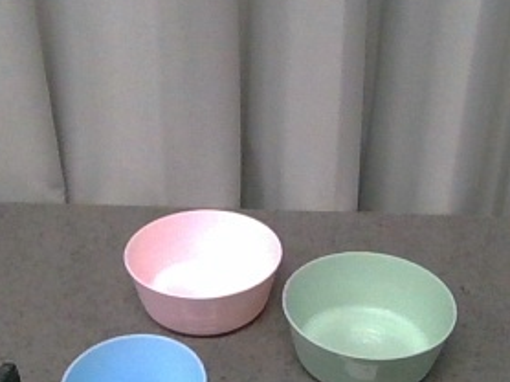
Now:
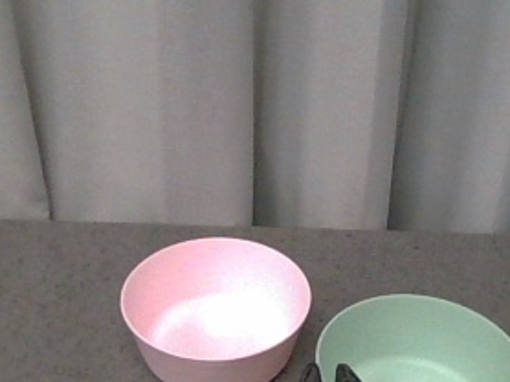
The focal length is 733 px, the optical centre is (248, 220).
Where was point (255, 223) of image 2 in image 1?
[243, 206]
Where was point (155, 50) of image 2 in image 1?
[155, 54]
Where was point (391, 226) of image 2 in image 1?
[360, 209]
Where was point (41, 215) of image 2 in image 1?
[58, 199]
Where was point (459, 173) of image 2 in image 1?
[419, 162]
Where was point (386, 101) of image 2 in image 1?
[351, 98]
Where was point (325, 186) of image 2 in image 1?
[303, 173]
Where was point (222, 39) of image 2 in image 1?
[212, 45]
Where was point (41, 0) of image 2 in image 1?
[61, 14]
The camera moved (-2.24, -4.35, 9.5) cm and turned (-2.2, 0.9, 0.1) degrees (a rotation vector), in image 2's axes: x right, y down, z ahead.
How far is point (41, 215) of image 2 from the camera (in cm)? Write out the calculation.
Match in image 1: (58, 199)
Lens distortion: small
Corrected for the turn = (58, 199) rotated by (2.2, -0.9, -0.1) degrees = (45, 171)
Parallax in y = 171 − 215 = -44 px
Pixels from centre = 171 − 220 = -49 px
Depth = (focal length × move down − pixels from centre × move ahead) ÷ parallax = (733 × (-4.35) − (-49) × 9.5) ÷ (-44) = (-3188.55 − (-465.5)) ÷ (-44) = -2723.05 ÷ (-44) = 61.9 cm
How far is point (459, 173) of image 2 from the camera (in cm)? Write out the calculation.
Match in image 1: (419, 162)
Lens distortion: small
Corrected for the turn = (419, 162) rotated by (2.2, -0.9, -0.1) degrees = (407, 134)
Parallax in x = 407 − 459 = -52 px
Pixels from centre = 407 − 248 = 159 px
Depth = (focal length × move right − pixels from centre × move ahead) ÷ parallax = (733 × (-2.24) − 159 × 9.5) ÷ (-52) = (-1641.92 − 1510.5) ÷ (-52) = -3152.42 ÷ (-52) = 60.6 cm
